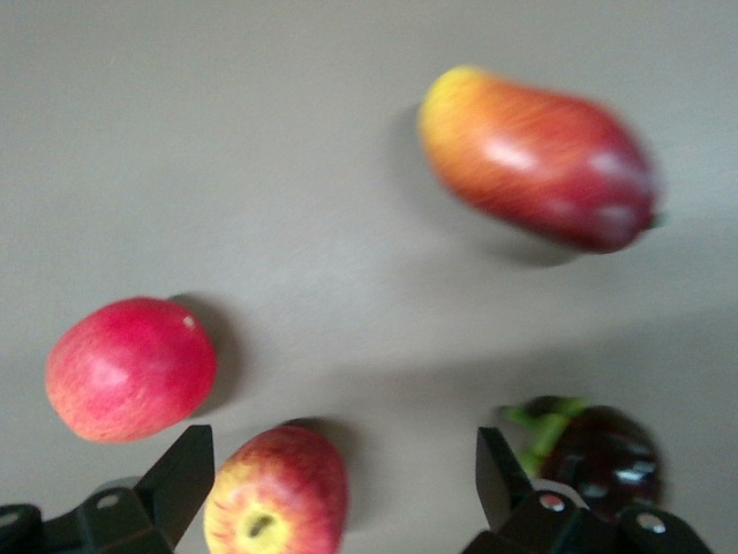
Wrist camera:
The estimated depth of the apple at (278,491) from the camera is 20 cm.
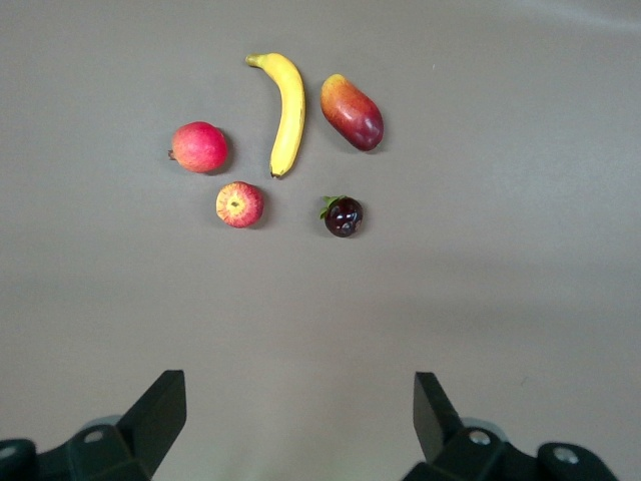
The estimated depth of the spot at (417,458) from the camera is 67 cm.
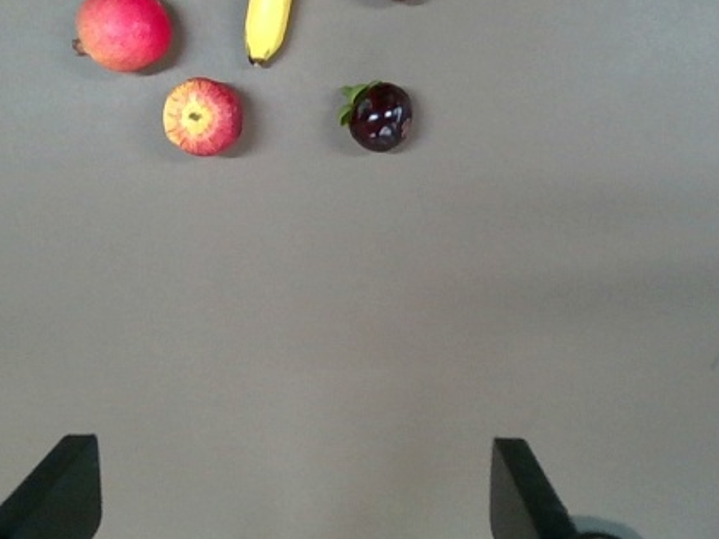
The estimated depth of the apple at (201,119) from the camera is 56 cm.
